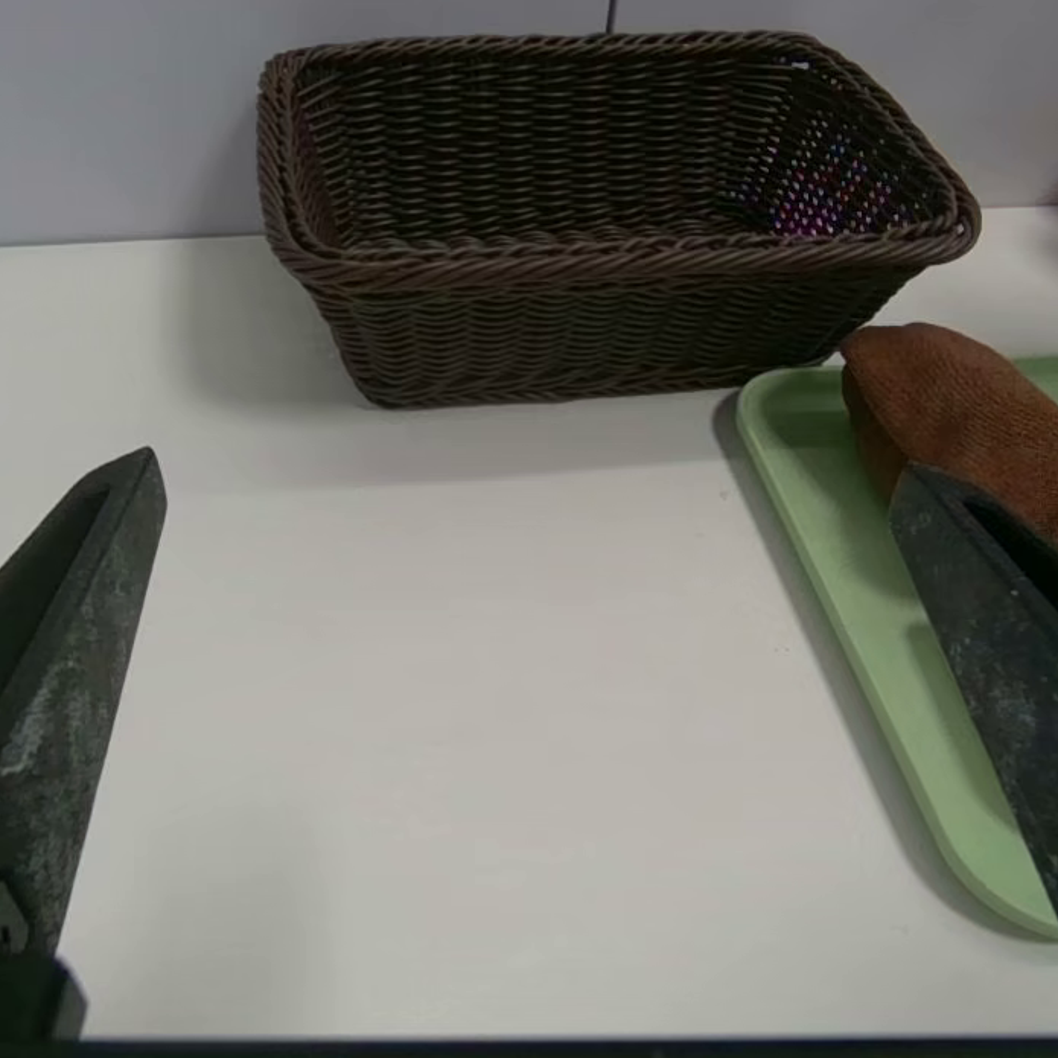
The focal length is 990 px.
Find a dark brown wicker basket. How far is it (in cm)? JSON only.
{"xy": [603, 215], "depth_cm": 55.9}
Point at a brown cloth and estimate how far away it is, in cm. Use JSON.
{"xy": [947, 408], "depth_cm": 37.6}
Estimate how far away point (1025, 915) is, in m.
0.292
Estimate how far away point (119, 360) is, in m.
0.486
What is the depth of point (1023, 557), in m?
0.101
